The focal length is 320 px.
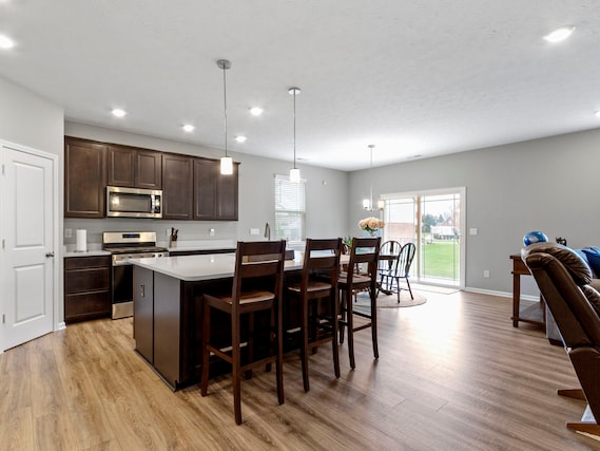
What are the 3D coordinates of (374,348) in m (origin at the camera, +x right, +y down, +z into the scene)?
(0.69, 1.13, 2.99)

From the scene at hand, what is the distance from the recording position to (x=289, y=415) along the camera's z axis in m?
2.06

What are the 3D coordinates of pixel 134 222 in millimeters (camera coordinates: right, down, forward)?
(-2558, -49, 4845)

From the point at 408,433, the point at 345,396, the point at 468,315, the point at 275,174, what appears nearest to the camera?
the point at 408,433

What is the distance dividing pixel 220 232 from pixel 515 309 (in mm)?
4628

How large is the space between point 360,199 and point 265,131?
3912mm

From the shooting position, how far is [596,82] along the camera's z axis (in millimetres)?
3357

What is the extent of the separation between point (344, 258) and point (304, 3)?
232 cm

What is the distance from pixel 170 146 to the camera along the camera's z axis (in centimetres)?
531

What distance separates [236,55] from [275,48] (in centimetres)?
36

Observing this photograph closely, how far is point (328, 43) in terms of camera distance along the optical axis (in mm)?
2588

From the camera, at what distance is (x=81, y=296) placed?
13.0 ft

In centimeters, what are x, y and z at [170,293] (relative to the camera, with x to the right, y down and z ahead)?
(-99, 51, 239)

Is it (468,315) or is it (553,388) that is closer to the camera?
(553,388)

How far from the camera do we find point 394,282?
6943 mm

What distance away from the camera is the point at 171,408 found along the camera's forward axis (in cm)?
212

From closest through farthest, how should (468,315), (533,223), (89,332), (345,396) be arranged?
(345,396), (89,332), (468,315), (533,223)

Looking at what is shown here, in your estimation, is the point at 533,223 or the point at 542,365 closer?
the point at 542,365

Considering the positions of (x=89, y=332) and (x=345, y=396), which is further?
(x=89, y=332)

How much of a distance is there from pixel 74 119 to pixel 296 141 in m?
3.25

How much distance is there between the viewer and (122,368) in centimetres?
269

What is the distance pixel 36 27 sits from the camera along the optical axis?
2.30 meters

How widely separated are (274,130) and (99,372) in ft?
12.2
